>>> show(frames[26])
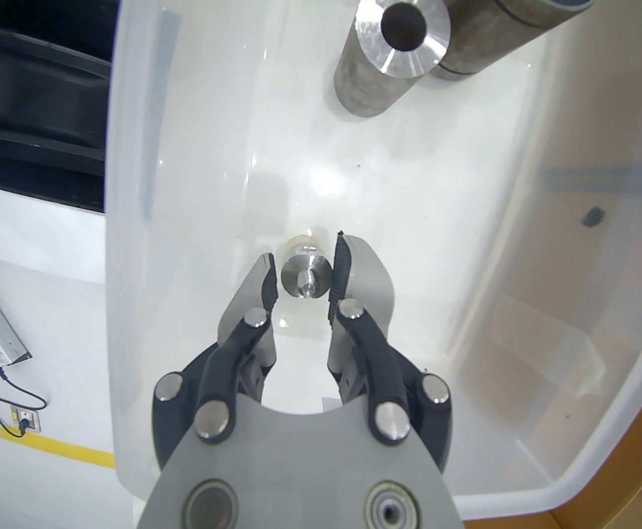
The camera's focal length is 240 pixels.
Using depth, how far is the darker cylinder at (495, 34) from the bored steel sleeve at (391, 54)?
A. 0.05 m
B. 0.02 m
A.
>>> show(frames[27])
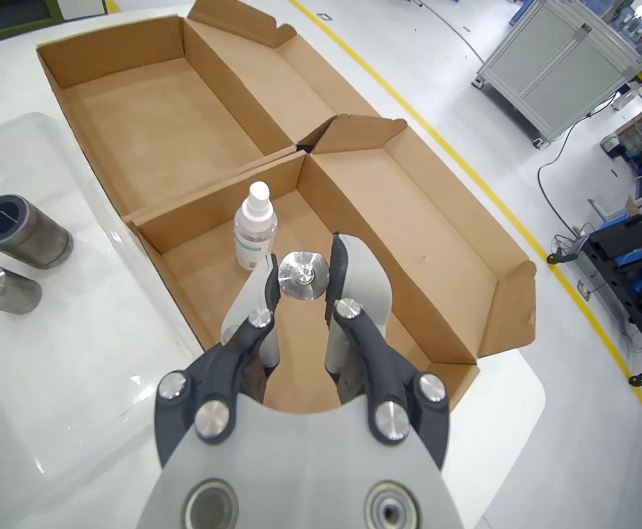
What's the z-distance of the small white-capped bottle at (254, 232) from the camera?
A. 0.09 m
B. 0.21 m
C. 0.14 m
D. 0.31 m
B.
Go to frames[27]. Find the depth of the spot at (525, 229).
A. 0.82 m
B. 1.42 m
B.
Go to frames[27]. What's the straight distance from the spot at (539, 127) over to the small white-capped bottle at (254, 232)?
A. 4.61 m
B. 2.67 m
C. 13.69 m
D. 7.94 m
B.
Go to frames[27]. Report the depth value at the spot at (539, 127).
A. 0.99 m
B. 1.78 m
B.
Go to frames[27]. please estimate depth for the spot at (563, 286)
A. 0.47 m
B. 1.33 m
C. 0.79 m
B.
